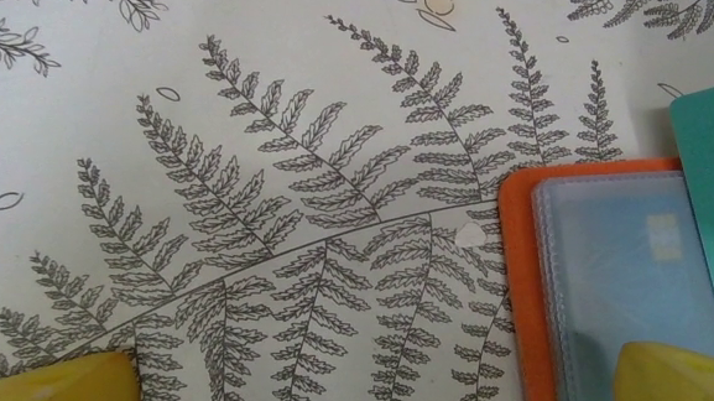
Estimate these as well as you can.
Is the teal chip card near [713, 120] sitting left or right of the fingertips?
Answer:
Confirmed: right.
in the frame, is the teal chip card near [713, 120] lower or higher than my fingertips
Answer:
The teal chip card near [713, 120] is higher in the frame.
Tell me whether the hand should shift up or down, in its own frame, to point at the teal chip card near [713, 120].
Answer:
Move the gripper up.
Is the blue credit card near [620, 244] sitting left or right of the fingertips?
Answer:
Confirmed: right.
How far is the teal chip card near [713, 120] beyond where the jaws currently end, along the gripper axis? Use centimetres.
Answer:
3.6cm more.
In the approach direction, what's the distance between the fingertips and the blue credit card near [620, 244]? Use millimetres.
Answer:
The blue credit card near [620, 244]: 25mm.
